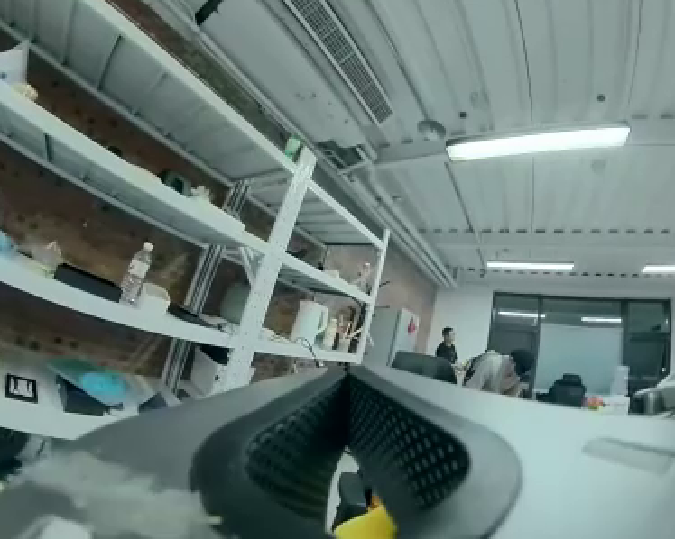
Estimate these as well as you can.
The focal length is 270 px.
Between point (x=278, y=47) and point (x=517, y=98), the object deeper in the scene is point (x=517, y=98).
The distance from the camera to point (x=417, y=18) comes out to 1103 millimeters.
From the lens, point (x=421, y=294) is about 4394 millimeters away.
Point (x=307, y=0) and point (x=517, y=98) sit about 1454 millimeters from each other.
